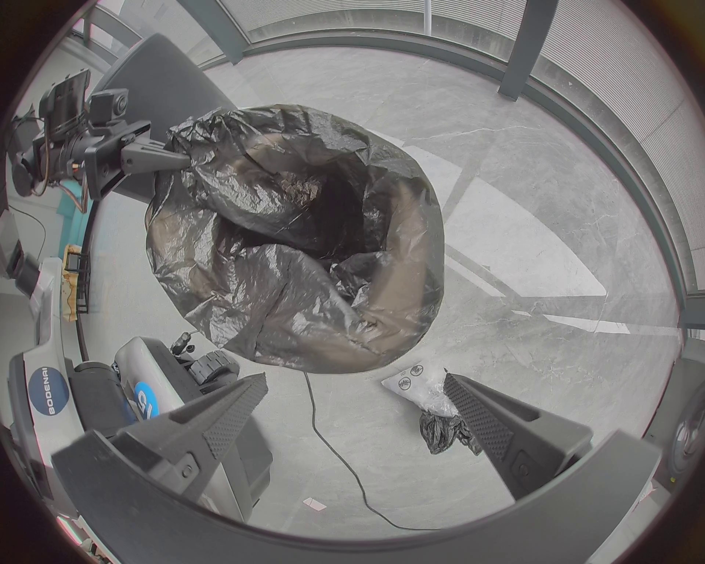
Please report the distance between the lens and point (478, 259).
1) 34.4cm 2) 21.7cm
1) 34.4cm
From this vantage point, how far off is point (326, 382)?
1) 39.2cm 2) 171.6cm 3) 18.7cm 4) 82.0cm
1) 39.2cm
Where along the depth axis is point (439, 158), counting from the camera?
1) 37.1cm 2) 77.4cm 3) 161.3cm 4) 17.8cm
1) 37.1cm
Estimate the real-world distance between point (478, 259) and point (284, 427).
1) 61.1cm 2) 33.8cm
1) 61.1cm
Do you think point (266, 431) or point (488, 275) is closer to the camera?
1) point (488, 275) 2) point (266, 431)
1) point (488, 275)
Need depth of point (284, 427) from the camera.
1) 64.4cm 2) 25.6cm 3) 102.2cm 4) 40.6cm
4) 40.6cm
What's the camera depth reading for point (394, 384)?
1) 145.4cm 2) 67.7cm 3) 312.4cm 4) 31.5cm
4) 31.5cm
